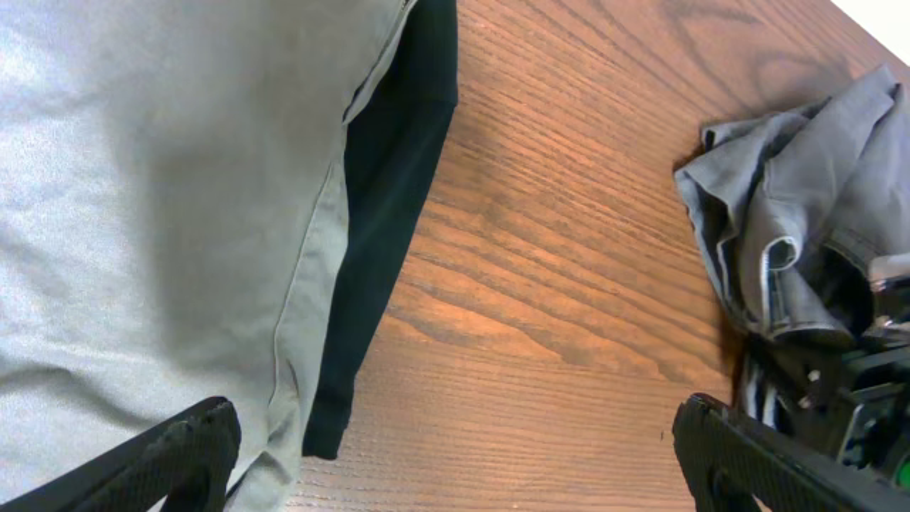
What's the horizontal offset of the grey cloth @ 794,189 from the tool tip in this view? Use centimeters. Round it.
right by 23 centimeters
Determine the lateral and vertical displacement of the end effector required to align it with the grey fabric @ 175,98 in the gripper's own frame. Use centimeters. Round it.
left by 10 centimeters, up by 5 centimeters
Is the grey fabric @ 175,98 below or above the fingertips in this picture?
above
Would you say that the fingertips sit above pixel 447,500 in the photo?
yes
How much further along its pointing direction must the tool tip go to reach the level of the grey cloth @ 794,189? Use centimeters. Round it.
23 centimeters
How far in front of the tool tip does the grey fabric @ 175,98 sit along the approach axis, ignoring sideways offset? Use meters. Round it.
0.11 meters
